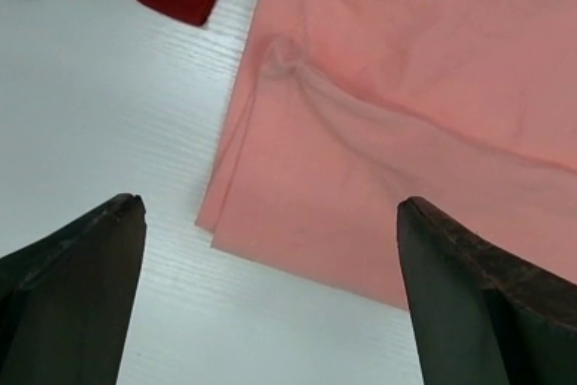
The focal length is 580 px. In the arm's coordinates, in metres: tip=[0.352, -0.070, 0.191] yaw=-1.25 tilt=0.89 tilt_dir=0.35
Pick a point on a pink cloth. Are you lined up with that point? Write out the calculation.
Pink cloth: pixel (506, 31)
Where the gripper would land, going straight down: (296, 172)
Error right in the picture ≈ 0.116 m
Error up in the picture ≈ 0.075 m
Picture right, in the arm's axes = (cos(yaw), sin(yaw)) = (cos(-1.25), sin(-1.25)) = (0.315, -0.949)
Picture up, in the arm's axes = (-sin(yaw), cos(yaw)) = (0.949, 0.315)
Move = error right × picture right + error up × picture up = 0.116 × (0.315, -0.949) + 0.075 × (0.949, 0.315) = (0.108, -0.086) m
Target = tip + move = (0.352, -0.070) + (0.108, -0.086) = (0.460, -0.156) m
Length of the move = √(0.108² + (-0.086)²) = 0.138 m
Lined up (within 0.02 m)? 0.138 ≥ 0.02, so no
